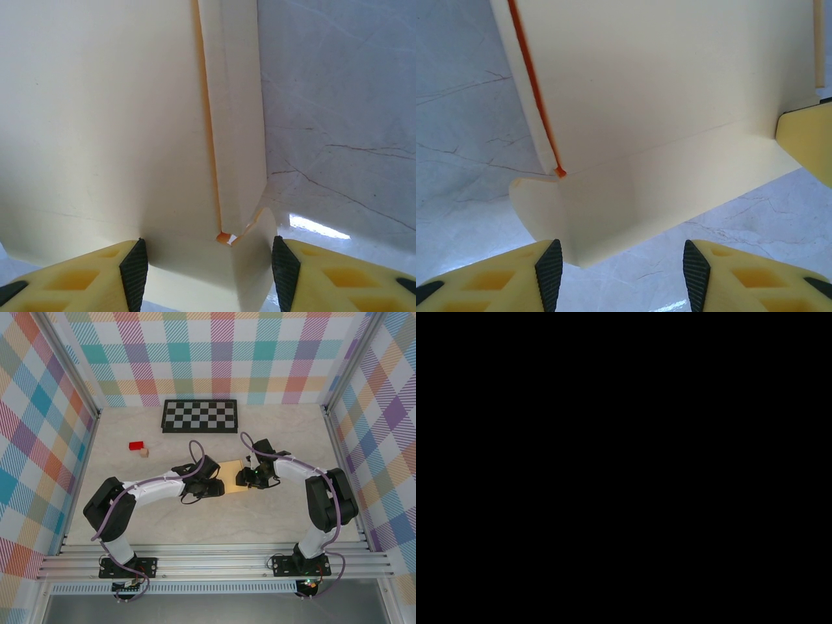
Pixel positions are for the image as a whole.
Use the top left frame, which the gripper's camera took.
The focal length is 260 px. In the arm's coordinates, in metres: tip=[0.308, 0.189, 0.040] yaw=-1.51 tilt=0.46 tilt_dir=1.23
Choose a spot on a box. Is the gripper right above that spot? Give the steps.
Box: pixel (97, 117)
Where the gripper would land: (208, 253)
Error right in the image ≈ -0.040 m
Error up in the image ≈ 0.049 m
Image right, in the arm's axes = (cos(yaw), sin(yaw)) = (cos(-1.51), sin(-1.51)) = (0.061, -0.998)
Image up, in the arm's axes = (-sin(yaw), cos(yaw)) = (0.998, 0.061)
Move = error right * image right + error up * image up = -0.040 * (0.061, -0.998) + 0.049 * (0.998, 0.061) = (0.046, 0.043) m
Goal = tip + move = (0.308, 0.189) + (0.046, 0.043) = (0.354, 0.232) m
Distance to move = sqrt(0.046^2 + 0.043^2) = 0.063 m
Lined up (within 0.02 m)? 0.063 >= 0.02, so no
